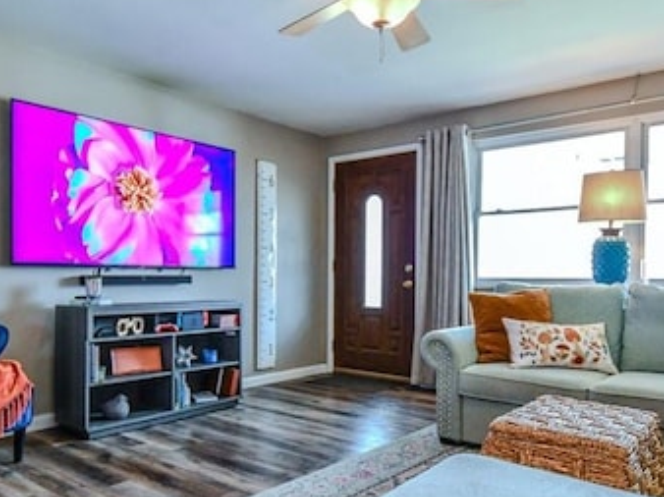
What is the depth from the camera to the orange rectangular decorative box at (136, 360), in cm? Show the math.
Edge pixels: (110, 362), (162, 358)
True size across the line of sight ≈ 34.5 cm
Size in the image = √((162 − 110)² + (362 − 358)²) = 52 px
Focal length ≈ 550 px
Depth = focal length × true size ÷ size in the image = 550 × 34.5 ÷ 52 = 364.9 cm
